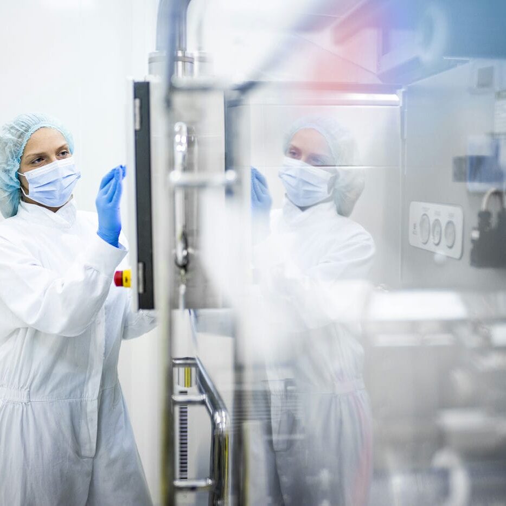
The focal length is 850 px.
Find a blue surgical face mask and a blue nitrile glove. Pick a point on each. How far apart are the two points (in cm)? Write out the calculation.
Blue surgical face mask: pixel (52, 183), depth ≈ 216.1 cm
Blue nitrile glove: pixel (110, 205), depth ≈ 200.1 cm
Offset in the image plane ≈ 18.7 cm
Depth offset = 216.1 - 200.1 = 16.0 cm
Total distance = sqrt(offset in the image plane^2 + depth offset^2) = sqrt(18.7^2 + 16.0^2) = 24.6 cm
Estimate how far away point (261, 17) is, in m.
1.54
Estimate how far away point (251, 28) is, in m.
1.54
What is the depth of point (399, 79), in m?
1.42
